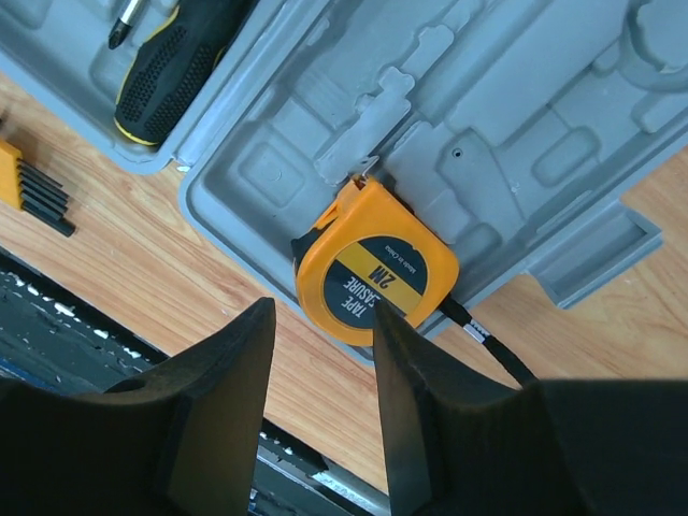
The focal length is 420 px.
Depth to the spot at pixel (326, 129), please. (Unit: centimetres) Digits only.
16.3
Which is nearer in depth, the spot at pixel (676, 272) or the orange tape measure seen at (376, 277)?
orange tape measure seen at (376, 277)
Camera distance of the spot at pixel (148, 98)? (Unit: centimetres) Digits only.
14.5
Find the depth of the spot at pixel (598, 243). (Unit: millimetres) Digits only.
149
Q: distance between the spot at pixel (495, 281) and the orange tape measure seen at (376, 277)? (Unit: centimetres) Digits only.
4.9
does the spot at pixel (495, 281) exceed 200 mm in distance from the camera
no
